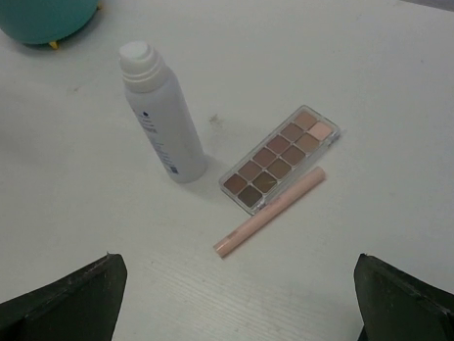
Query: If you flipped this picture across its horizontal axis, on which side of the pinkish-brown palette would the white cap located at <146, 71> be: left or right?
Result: Left.
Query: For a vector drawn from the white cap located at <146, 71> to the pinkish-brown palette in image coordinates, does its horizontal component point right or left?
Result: Right.
